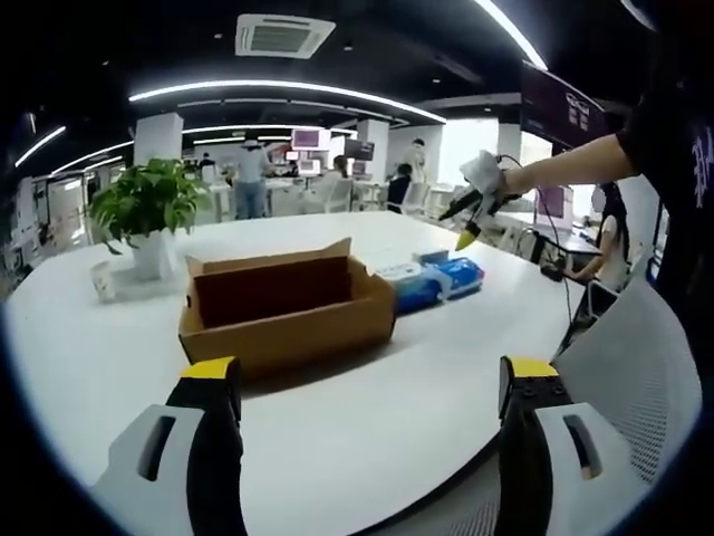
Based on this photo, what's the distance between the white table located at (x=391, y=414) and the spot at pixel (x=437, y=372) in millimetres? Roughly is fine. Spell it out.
Ninety-nine millimetres.
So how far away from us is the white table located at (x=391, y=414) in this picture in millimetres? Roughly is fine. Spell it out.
Two hundred twenty-eight millimetres.
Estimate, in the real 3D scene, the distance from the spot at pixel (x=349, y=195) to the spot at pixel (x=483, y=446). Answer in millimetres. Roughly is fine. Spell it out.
Three thousand one hundred seventy-two millimetres.
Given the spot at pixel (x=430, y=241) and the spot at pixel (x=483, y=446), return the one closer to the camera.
The spot at pixel (x=483, y=446).
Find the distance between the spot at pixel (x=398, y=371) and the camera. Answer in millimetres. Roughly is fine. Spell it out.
Two hundred ninety-five millimetres.
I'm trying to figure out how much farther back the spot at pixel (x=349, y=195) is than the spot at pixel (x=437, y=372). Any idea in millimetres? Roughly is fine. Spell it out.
Two thousand eight hundred forty-nine millimetres.
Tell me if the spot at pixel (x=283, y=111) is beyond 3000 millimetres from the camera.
Yep.
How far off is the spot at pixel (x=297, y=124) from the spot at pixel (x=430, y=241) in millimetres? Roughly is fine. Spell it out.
Six thousand seven hundred forty-one millimetres.
